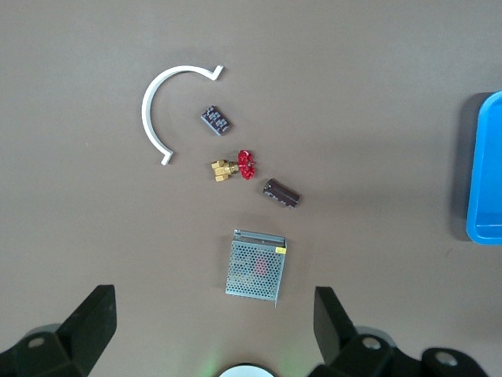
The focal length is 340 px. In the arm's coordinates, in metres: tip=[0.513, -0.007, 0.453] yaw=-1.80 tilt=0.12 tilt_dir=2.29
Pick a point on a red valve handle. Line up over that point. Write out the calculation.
Red valve handle: at (245, 163)
Going straight down, the gripper lands at: (247, 168)
Gap right in the image ≈ -0.002 m
Gap up in the image ≈ 0.010 m
Image right, in the arm's axes = (cos(yaw), sin(yaw)) = (cos(-1.80), sin(-1.80)) = (-0.227, -0.974)
Image up, in the arm's axes = (-sin(yaw), cos(yaw)) = (0.974, -0.227)
Move = gap right × image right + gap up × image up = -0.002 × (-0.227, -0.974) + 0.010 × (0.974, -0.227) = (0.010, 0.000) m
Target = tip + move = (0.513, -0.007) + (0.010, 0.000) = (0.523, -0.007) m
Length of the move = √(0.010² + 0.000²) = 0.010 m
Lined up to begin with (within 0.02 m)? 0.010 < 0.02, so yes
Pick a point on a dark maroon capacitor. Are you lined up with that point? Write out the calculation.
Dark maroon capacitor: at (274, 189)
Going straight down, the gripper lands at: (247, 168)
Gap right in the image ≈ 0.048 m
Gap up in the image ≈ -0.041 m
Image right, in the arm's axes = (cos(yaw), sin(yaw)) = (cos(-1.80), sin(-1.80)) = (-0.227, -0.974)
Image up, in the arm's axes = (-sin(yaw), cos(yaw)) = (0.974, -0.227)
Move = gap right × image right + gap up × image up = 0.048 × (-0.227, -0.974) + (-0.041) × (0.974, -0.227) = (-0.051, -0.037) m
Target = tip + move = (0.513, -0.007) + (-0.051, -0.037) = (0.462, -0.044) m
Length of the move = √((-0.051)² + (-0.037)²) = 0.063 m
Lined up (within 0.02 m)? 0.063 ≥ 0.02, so no
